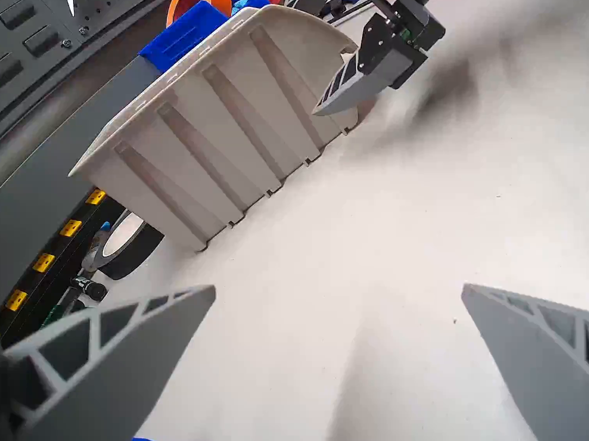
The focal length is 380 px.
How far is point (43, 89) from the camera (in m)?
0.458
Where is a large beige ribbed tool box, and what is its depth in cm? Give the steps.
Pixel: (210, 140)
Edge pixels: (128, 209), (339, 32)
Apparent size = √((339 - 128)² + (209 - 32)²) = 275 px
Actual size ≈ 22.4 cm
Distance = focal length × actual size / apparent size = 380 × 22.4 / 275 = 31.0 cm
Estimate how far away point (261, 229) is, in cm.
30.6
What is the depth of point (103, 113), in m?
0.492
